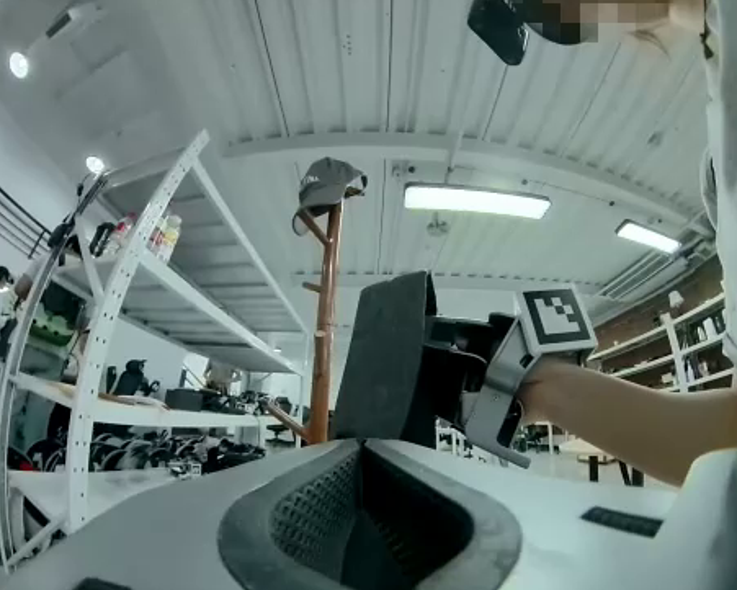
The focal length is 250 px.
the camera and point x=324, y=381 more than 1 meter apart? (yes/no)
no
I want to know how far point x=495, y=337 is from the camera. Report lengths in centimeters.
about 19.5 centimeters
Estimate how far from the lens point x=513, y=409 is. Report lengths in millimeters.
about 175 millimeters
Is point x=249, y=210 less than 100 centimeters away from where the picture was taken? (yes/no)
no
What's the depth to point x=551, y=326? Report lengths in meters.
about 0.176 meters
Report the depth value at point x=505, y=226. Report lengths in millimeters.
about 2441 millimeters
